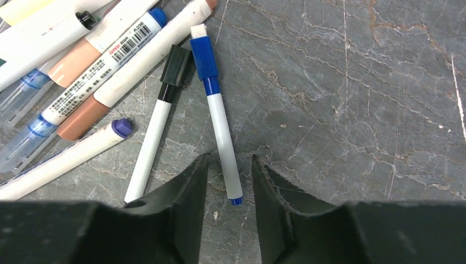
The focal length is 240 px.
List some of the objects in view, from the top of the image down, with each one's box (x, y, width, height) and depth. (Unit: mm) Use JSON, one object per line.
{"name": "brown and white marker", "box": [57, 0, 160, 140], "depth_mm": 140}
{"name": "brown and white marker", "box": [48, 0, 111, 87], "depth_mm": 135}
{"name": "white marker with barcode", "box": [0, 8, 167, 165], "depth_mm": 138}
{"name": "blue and white marker", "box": [190, 24, 53, 181], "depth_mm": 137}
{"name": "blue and white marker", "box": [0, 45, 73, 82], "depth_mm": 139}

